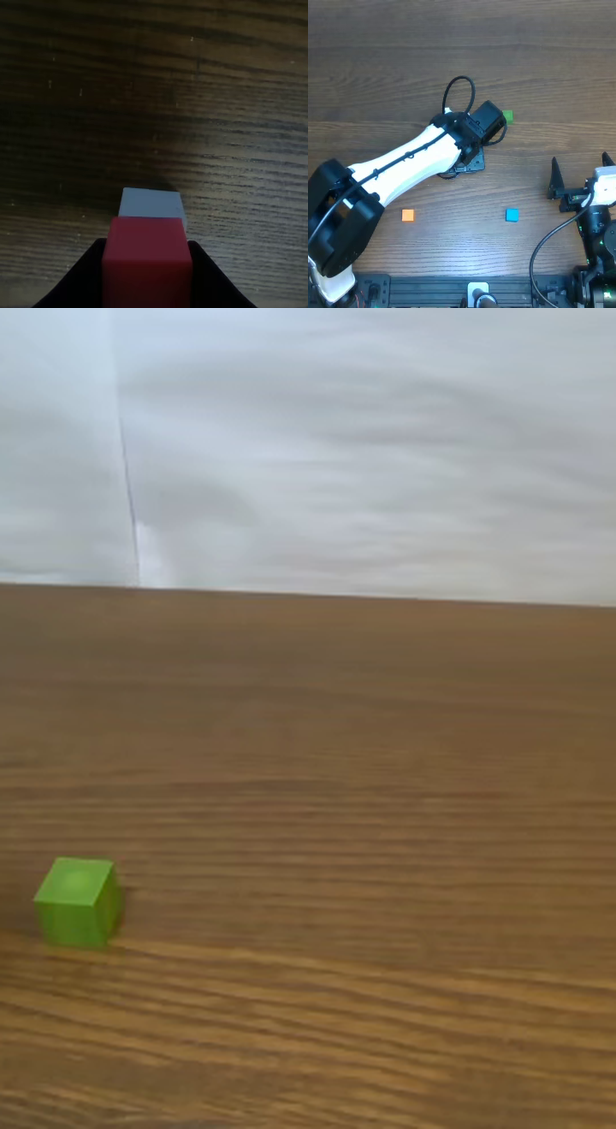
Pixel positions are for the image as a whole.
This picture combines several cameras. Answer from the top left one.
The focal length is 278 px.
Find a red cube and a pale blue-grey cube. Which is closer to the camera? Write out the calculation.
Red cube: at (145, 267), depth ≈ 7.8 cm
Pale blue-grey cube: at (152, 203), depth ≈ 11.3 cm
Comparison: 7.8 < 11.3
Closer to the camera: red cube
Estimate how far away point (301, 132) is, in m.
0.119
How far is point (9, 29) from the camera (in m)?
0.109
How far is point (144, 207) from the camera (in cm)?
11.0
